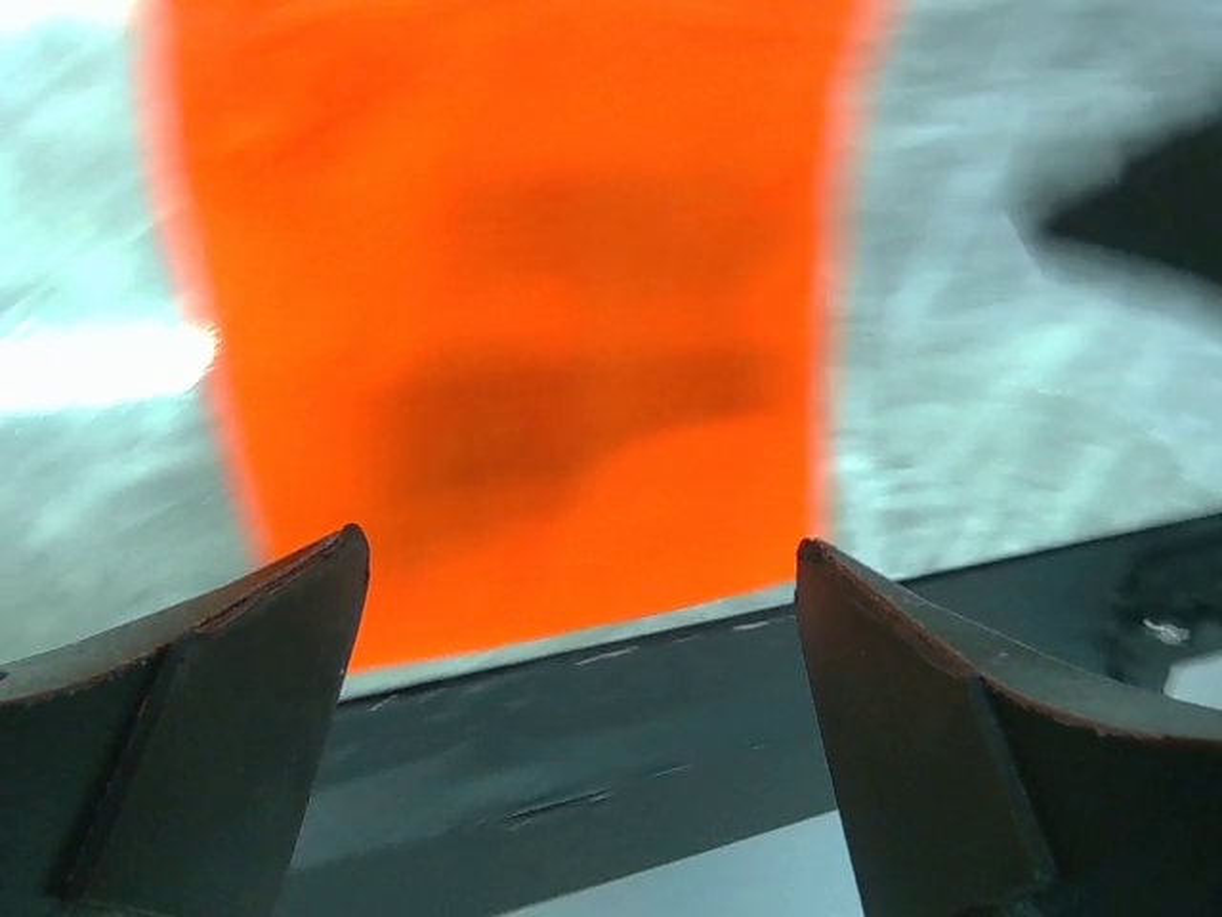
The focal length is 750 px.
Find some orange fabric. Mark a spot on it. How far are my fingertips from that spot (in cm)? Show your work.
Where the fingertips would meet: at (578, 552), depth ≈ 14.9 cm
Orange fabric: at (499, 243), depth ≈ 20.0 cm
Ahead = object depth − fingertip depth = 20.0 − 14.9 = 5.1 cm
Right of the fingertips ≈ -2.3 cm
Down from the fingertips ≈ -7.7 cm
Distance = √(ahead² + right² + down²) = √(5.1² + (-2.3)² + (-7.7)²) = 9.5 cm
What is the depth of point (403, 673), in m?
0.254
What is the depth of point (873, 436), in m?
0.274
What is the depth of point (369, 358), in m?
0.205
